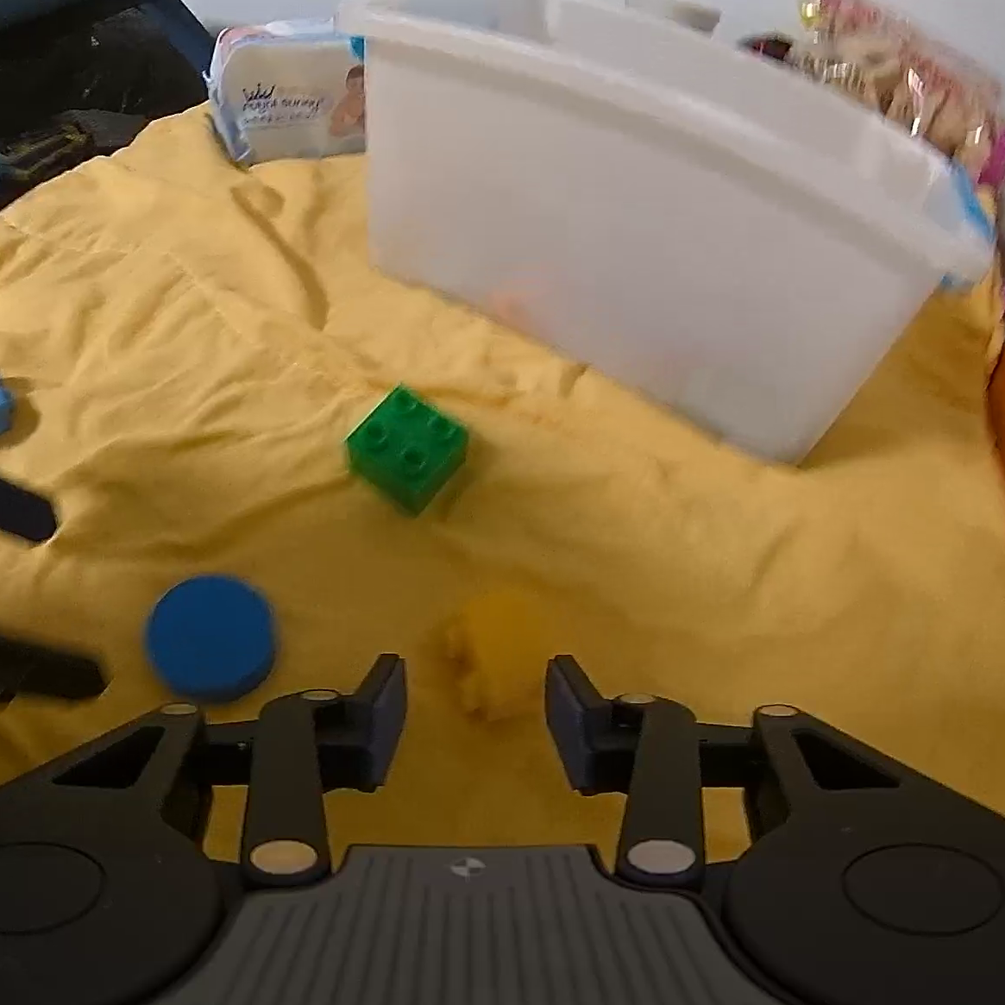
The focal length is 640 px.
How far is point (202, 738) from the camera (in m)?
0.083
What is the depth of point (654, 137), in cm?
18.6
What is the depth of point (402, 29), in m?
0.190
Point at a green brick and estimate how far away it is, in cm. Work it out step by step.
Location: (410, 449)
Edges: (375, 490), (439, 410)
Size in the image = sqrt((439 - 375)^2 + (490 - 410)^2) = 102 px
True size: about 3.4 cm
Distance = focal length * true size / size in the image = 640 * 3.4 / 102 = 21.3 cm
